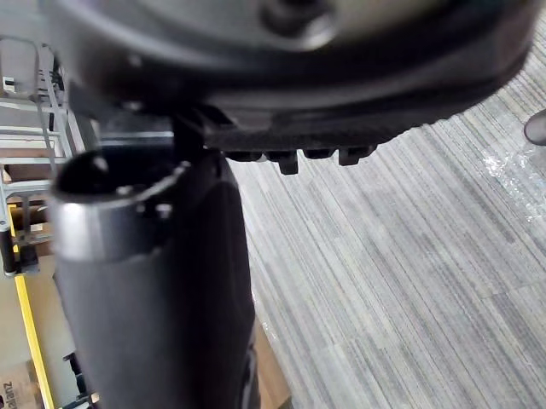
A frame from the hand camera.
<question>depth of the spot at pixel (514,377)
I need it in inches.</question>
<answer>24.0 inches.</answer>
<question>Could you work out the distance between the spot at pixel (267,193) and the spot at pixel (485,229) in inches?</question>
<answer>26.9 inches.</answer>
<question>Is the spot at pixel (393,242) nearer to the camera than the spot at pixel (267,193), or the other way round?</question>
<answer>The spot at pixel (393,242).</answer>
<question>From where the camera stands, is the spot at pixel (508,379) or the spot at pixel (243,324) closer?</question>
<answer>The spot at pixel (243,324).</answer>
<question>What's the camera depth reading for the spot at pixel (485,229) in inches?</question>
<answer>23.6 inches.</answer>
